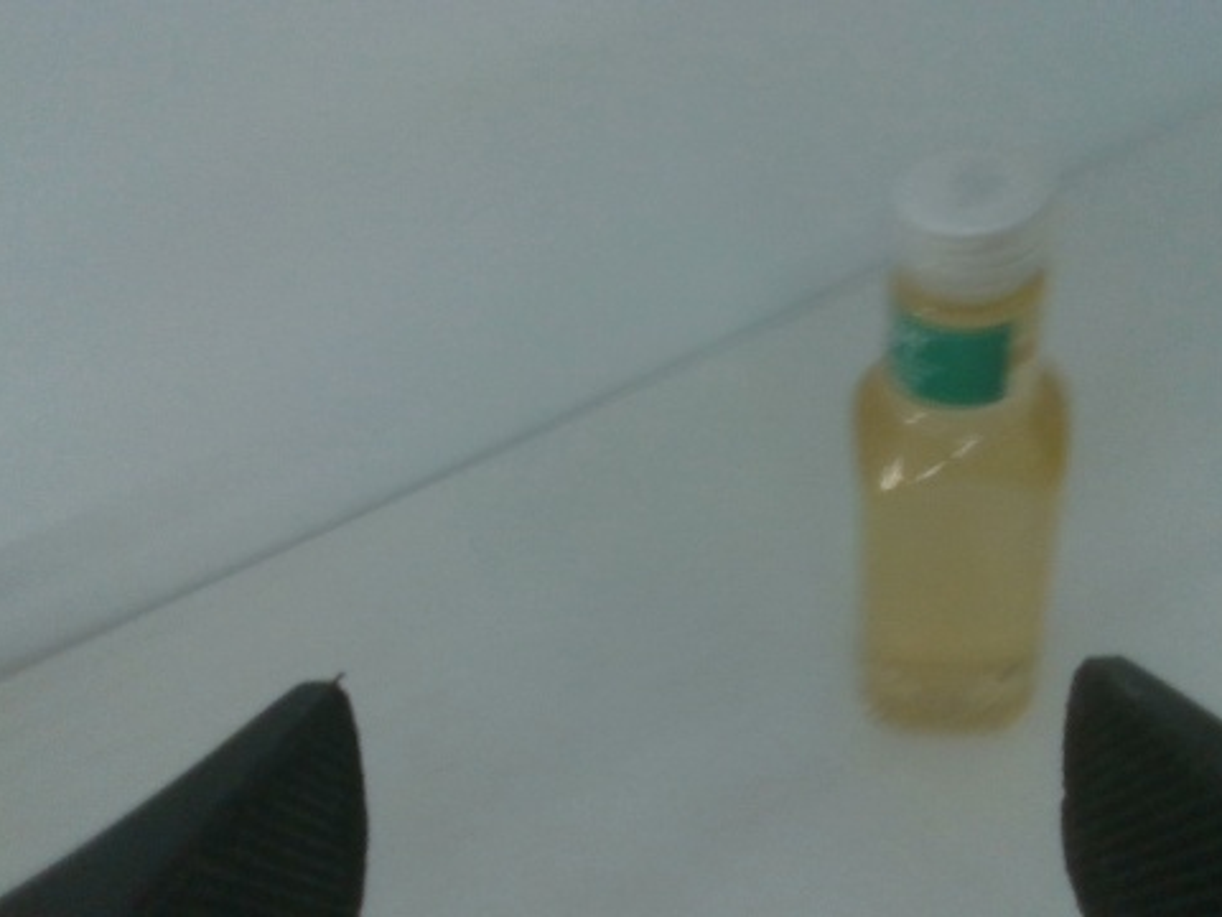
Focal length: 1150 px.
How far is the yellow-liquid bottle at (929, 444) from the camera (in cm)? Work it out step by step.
Real size ≈ 6.1 cm
Opposite edges: (854, 444), (1067, 444)
Size in pixels = 1067 - 854 = 213 px
Depth = focal length * real size / size in pixels = 1150 * 6.1 / 213 = 32.9 cm
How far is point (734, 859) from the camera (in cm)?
38.2
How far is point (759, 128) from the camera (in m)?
0.507
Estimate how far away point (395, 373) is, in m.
0.498
